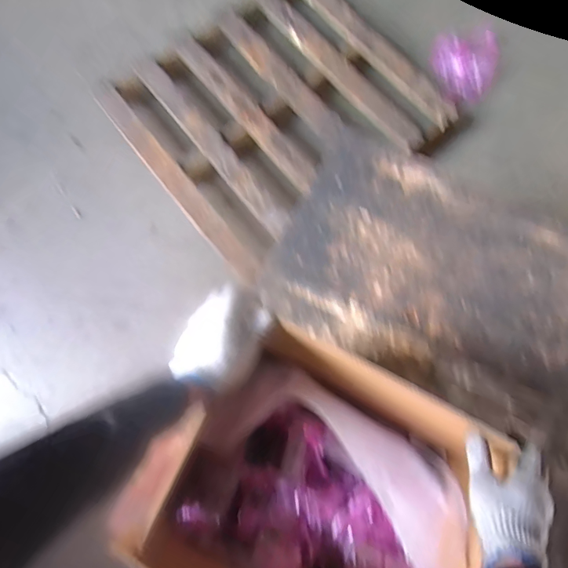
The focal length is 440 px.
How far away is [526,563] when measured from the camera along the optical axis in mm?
400

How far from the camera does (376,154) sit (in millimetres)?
958

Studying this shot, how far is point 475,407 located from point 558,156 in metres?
1.072

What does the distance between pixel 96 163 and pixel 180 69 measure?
0.443 metres

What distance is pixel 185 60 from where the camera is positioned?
1536 millimetres

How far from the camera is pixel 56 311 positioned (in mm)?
1445

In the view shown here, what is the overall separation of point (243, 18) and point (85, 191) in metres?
0.872

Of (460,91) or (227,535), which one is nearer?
(227,535)

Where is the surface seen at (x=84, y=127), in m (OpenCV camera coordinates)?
(-0.692, -0.543, 1.536)

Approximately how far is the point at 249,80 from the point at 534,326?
1199 mm

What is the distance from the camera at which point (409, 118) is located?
147.9 centimetres

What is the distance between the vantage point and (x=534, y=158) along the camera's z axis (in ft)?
4.924

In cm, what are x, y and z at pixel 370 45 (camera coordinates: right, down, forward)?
(29.9, -82.2, 152.9)

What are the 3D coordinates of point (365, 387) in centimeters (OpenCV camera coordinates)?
(13.2, 16.8, 71.4)

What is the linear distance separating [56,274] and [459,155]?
57.76 inches

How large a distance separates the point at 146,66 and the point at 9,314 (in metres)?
0.976

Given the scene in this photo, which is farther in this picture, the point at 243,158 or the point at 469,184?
the point at 243,158

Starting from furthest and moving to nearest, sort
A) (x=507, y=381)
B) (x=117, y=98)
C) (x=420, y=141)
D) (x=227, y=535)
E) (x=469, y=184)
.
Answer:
(x=117, y=98), (x=420, y=141), (x=469, y=184), (x=507, y=381), (x=227, y=535)

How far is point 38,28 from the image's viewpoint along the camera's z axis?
5.210 ft

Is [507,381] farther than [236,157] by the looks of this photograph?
No

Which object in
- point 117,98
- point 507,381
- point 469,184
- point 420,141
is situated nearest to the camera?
point 507,381

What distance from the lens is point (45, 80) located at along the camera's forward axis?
5.111 ft

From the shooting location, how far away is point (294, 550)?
58.8 cm
